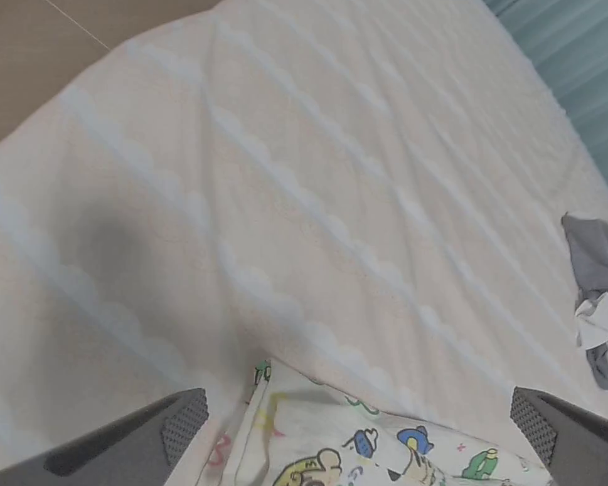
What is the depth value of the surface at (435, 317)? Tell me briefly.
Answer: The camera sees the surface at (435, 317) at a depth of 26.9 centimetres.
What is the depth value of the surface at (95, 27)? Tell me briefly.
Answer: The camera sees the surface at (95, 27) at a depth of 62.9 centimetres.
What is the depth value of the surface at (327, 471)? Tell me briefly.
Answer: The camera sees the surface at (327, 471) at a depth of 13.1 centimetres.
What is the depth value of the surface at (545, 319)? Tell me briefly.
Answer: The camera sees the surface at (545, 319) at a depth of 37.1 centimetres.
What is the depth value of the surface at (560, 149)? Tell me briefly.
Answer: The camera sees the surface at (560, 149) at a depth of 66.7 centimetres.
